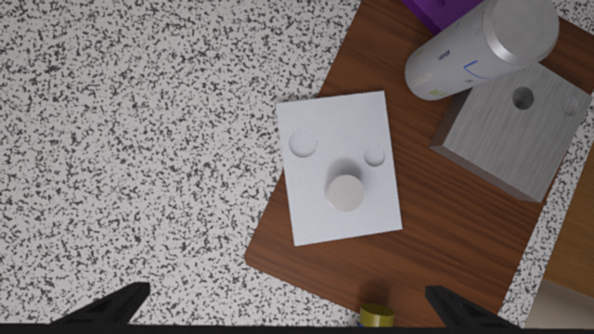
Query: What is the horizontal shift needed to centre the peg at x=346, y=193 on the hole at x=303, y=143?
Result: 6 centimeters
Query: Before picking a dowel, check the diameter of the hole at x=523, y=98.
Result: 2 centimeters
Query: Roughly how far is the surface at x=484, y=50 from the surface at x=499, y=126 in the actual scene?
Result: 13 centimeters
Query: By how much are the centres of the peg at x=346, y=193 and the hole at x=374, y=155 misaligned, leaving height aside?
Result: 5 centimeters
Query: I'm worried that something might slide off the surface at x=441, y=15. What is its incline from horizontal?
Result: 0 deg
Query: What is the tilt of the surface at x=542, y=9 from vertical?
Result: 90 deg
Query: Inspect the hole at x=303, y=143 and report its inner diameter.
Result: 3 centimeters
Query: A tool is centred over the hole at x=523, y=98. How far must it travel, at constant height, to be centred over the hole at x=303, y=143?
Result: 21 centimeters
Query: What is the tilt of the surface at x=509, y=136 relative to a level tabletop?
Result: 0 deg
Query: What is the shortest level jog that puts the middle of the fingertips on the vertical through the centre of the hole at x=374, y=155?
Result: 11 centimeters
